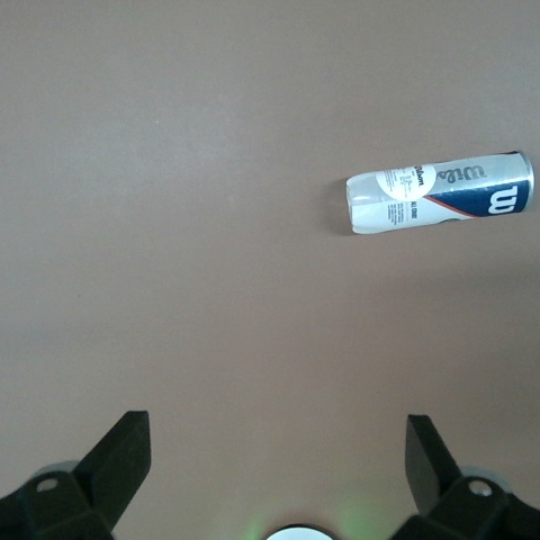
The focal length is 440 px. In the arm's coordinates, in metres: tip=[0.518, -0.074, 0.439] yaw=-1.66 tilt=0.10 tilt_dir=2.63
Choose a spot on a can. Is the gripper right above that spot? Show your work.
Can: at (480, 186)
Where the gripper would land: (312, 260)
Offset right in the image ≈ 0.199 m
Offset up in the image ≈ 0.097 m
Image right, in the arm's axes = (cos(yaw), sin(yaw)) = (cos(-1.66), sin(-1.66)) = (-0.089, -0.996)
Image up, in the arm's axes = (-sin(yaw), cos(yaw)) = (0.996, -0.089)
Move = offset right × image right + offset up × image up = 0.199 × (-0.089, -0.996) + 0.097 × (0.996, -0.089) = (0.079, -0.207) m
New position = tip + move = (0.518, -0.074) + (0.079, -0.207) = (0.597, -0.281) m
Distance to move = √(0.079² + (-0.207)²) = 0.222 m
Lined up (within 0.02 m)? 0.222 ≥ 0.02, so no
